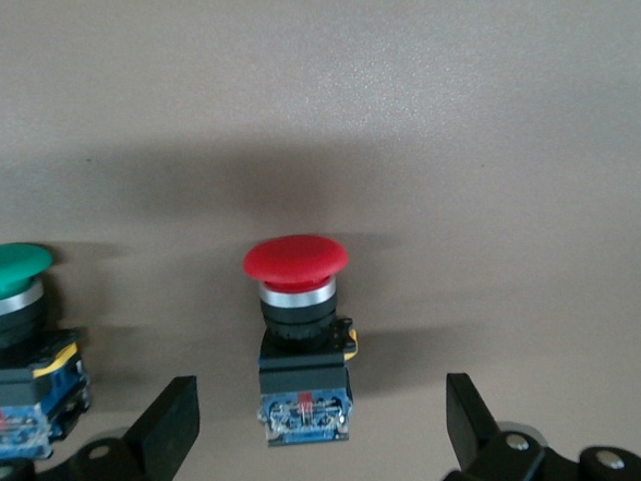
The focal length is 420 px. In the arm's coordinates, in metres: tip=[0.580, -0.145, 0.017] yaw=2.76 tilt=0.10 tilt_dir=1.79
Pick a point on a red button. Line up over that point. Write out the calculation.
Red button: pixel (297, 332)
Spot straight below the gripper: (322, 382)
Error right in the picture ≈ -0.009 m
Error up in the picture ≈ 0.021 m
Picture right, in the arm's axes = (cos(yaw), sin(yaw)) = (cos(2.76), sin(2.76)) = (-0.928, 0.372)
Picture up, in the arm's axes = (-sin(yaw), cos(yaw)) = (-0.372, -0.928)
Move = error right * picture right + error up * picture up = -0.009 * (-0.928, 0.372) + 0.021 * (-0.372, -0.928) = (0.001, -0.023) m
Goal = tip + move = (0.580, -0.145) + (0.001, -0.023) = (0.581, -0.168) m
Length of the move = sqrt(0.001^2 + (-0.023)^2) = 0.023 m
Lined up before moving (within 0.02 m)? 0.023 >= 0.02, so no
